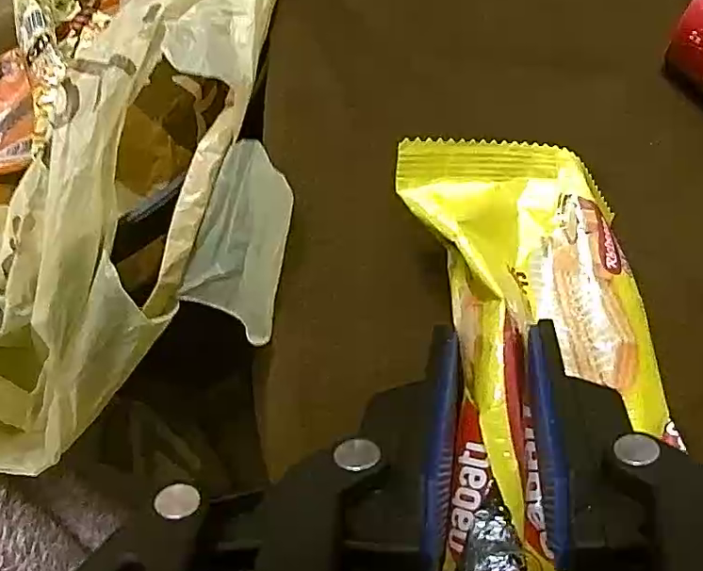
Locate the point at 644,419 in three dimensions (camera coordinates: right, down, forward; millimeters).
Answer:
(64, 32, 116)

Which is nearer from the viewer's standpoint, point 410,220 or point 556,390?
point 556,390

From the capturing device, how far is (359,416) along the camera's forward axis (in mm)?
140

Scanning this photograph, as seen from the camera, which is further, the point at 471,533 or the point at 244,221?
the point at 244,221

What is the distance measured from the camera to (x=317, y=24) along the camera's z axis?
0.188m

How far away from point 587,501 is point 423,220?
3.13 inches

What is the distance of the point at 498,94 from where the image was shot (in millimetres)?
185

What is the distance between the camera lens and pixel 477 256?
5.08 inches

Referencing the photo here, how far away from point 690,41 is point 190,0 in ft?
0.611

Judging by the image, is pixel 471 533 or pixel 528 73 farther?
pixel 528 73

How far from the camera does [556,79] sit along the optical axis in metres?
0.193

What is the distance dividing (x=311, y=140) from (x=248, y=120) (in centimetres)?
2.8

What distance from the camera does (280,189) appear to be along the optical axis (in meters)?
0.159

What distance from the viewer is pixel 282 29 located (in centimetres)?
18.6

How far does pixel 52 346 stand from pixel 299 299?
8.8cm

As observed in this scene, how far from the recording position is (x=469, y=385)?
0.394 feet

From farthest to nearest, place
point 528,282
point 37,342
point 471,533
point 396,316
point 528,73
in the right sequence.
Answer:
point 528,73 > point 37,342 > point 396,316 > point 528,282 > point 471,533

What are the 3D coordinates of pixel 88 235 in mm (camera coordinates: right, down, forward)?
(-81, -12, 162)

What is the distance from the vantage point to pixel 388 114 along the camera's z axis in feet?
0.577

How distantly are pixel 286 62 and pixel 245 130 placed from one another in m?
0.026

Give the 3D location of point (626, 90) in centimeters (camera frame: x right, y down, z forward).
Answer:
(10.5, -7.5, 19.7)

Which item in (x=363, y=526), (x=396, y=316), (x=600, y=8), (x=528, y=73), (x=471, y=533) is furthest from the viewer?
(x=600, y=8)

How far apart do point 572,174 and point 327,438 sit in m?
0.090
